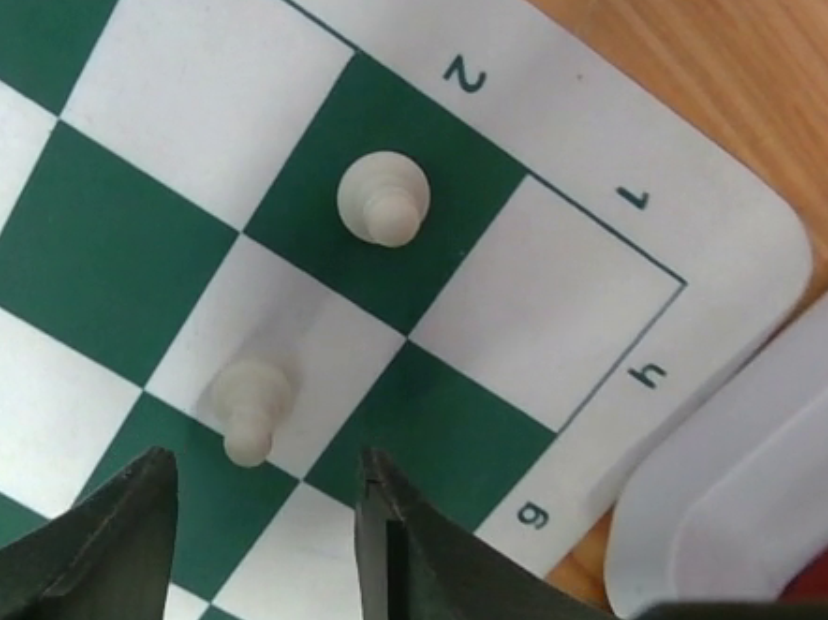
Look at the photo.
Query: Distance from the end of the fingers to the cream pawn at column 253, row 407, please. Measure in inches.
Result: 0.5 in
